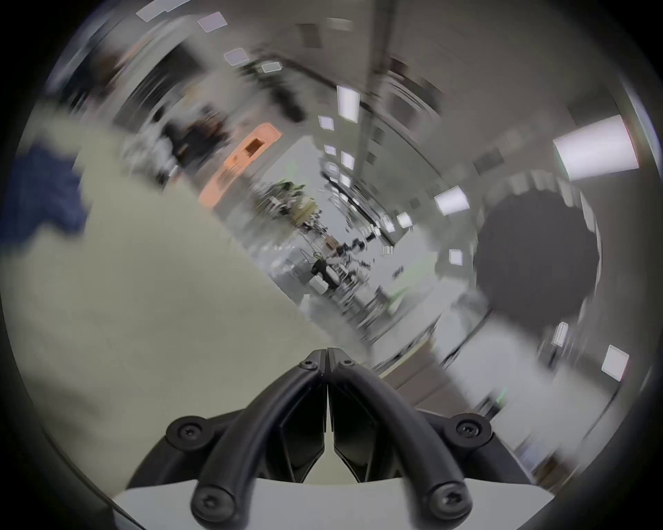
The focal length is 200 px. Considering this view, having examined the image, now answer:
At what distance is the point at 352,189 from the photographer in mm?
6123

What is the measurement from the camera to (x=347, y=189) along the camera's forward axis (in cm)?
610.2

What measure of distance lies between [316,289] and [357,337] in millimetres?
1197

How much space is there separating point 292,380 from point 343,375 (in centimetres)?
2.2

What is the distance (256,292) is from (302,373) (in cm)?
66.8

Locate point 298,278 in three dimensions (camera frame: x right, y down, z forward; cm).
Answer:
(-53.6, 20.7, 308.0)

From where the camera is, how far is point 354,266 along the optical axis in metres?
4.229

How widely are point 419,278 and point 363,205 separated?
137.91 inches

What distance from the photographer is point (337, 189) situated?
6.073 meters

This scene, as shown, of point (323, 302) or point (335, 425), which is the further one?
point (323, 302)

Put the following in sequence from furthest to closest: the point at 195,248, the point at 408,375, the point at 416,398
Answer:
the point at 408,375 > the point at 416,398 > the point at 195,248

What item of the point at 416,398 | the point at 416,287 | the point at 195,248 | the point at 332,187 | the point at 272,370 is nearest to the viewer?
the point at 272,370

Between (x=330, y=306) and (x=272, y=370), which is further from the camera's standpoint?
(x=330, y=306)

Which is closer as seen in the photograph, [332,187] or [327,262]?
[327,262]

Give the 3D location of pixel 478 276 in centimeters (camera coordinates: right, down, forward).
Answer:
(86.8, 6.7, 95.4)

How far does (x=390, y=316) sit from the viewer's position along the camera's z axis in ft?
11.881

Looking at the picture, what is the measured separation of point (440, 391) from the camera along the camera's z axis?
61.5 cm

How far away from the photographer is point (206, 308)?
1.343ft

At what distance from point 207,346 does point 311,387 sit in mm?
384

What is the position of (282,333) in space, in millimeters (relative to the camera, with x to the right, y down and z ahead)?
(-172, 239, 646)

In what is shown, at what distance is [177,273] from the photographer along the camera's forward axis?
385 mm

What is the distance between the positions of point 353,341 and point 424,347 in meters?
2.362

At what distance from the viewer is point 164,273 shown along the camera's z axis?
1.126ft
